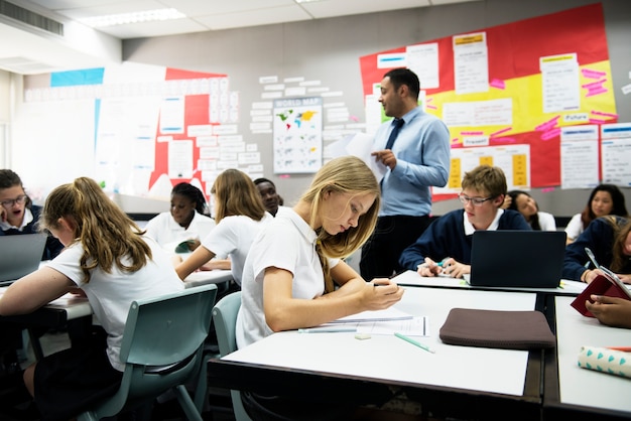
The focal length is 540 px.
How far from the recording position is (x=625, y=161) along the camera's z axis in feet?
12.8

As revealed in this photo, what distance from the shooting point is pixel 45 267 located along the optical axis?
168cm

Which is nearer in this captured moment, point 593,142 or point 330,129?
point 593,142

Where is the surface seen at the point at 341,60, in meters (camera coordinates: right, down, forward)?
(0.23, -1.31, 4.69)

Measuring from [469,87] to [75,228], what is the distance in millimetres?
3410

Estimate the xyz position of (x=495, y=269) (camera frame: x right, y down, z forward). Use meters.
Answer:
(0.67, 0.22, 1.99)

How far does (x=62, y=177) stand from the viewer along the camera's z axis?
5.63 metres

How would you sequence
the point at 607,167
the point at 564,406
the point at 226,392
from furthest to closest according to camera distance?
the point at 607,167
the point at 226,392
the point at 564,406

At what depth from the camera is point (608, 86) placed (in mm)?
3941

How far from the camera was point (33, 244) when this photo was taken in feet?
7.16

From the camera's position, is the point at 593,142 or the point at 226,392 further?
the point at 593,142

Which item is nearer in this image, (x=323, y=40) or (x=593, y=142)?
(x=593, y=142)

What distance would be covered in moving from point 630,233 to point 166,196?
4.14 metres

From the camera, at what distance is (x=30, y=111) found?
5.77 metres

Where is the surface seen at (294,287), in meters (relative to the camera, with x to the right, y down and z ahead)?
(-0.06, 0.22, 1.50)

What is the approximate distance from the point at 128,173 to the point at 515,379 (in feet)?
16.4

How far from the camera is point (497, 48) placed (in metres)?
4.24

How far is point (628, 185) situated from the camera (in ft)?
12.8

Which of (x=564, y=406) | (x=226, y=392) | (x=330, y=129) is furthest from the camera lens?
(x=330, y=129)

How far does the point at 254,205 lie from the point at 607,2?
123 inches

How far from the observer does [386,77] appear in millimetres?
2941

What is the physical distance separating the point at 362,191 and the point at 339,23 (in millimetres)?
3523

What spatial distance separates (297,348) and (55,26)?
4450 millimetres
